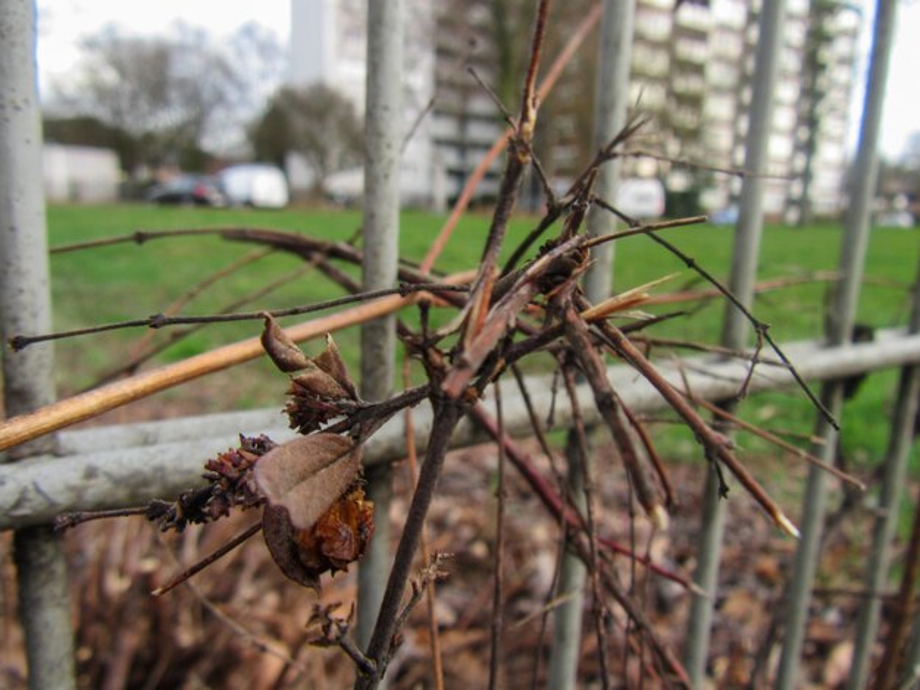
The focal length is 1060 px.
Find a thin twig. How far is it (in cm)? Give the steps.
Location: (225, 319)
Edges: (9, 341), (468, 288)
Size in the image = √((468 - 9)² + (341 - 288)²) = 462 px
True size ≈ 14.4 cm
Depth = focal length · true size / size in the image = 1060 · 14.4 / 462 = 33.0 cm
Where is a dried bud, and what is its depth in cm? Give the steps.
Location: (218, 488)
Edges: (160, 529), (275, 444)
Size in the image = √((275 - 160)² + (529 - 444)²) = 143 px
True size ≈ 3.8 cm
Depth = focal length · true size / size in the image = 1060 · 3.8 / 143 = 28.2 cm
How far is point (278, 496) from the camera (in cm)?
25.5
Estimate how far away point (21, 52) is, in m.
0.355
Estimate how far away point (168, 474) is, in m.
0.380
